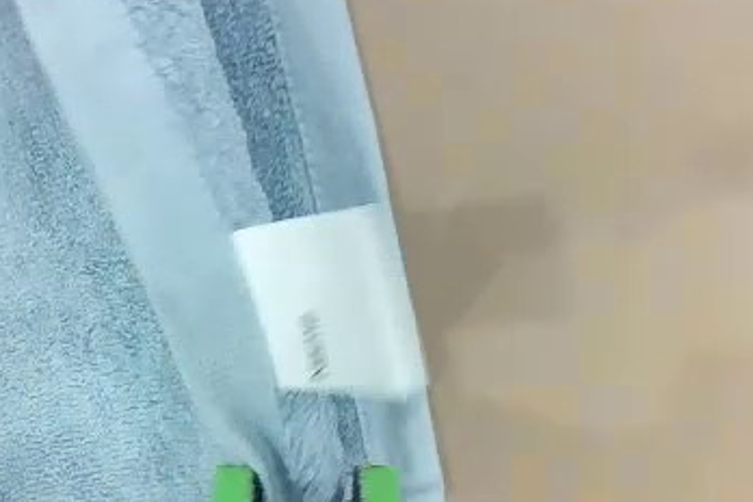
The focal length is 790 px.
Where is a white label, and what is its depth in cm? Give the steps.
Location: (325, 275)
Edges: (262, 326), (408, 293)
Size in pixels = sqrt((408 - 262)^2 + (326 - 293)^2) = 150 px
Actual size: about 3.6 cm
Distance from the camera = focal length * actual size / size in pixels = 790 * 3.6 / 150 = 19.0 cm
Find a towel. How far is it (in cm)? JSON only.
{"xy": [50, 27], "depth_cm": 17.3}
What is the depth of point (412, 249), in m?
0.188
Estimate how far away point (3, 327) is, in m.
0.205
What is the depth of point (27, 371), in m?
0.207
